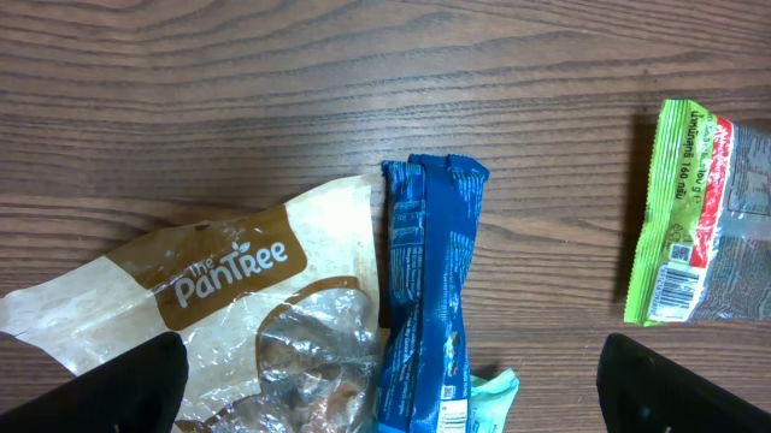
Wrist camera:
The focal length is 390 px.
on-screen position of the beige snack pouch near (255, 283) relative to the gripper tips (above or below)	above
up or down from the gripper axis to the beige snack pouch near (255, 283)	down
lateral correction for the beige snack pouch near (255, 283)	left
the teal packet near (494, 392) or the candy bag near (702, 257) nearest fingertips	the teal packet
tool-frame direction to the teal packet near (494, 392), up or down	down
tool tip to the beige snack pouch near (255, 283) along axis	8.2 cm
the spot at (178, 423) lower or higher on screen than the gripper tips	lower
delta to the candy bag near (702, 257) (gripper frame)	right 19.8 cm, down 5.7 cm, forward 13.7 cm
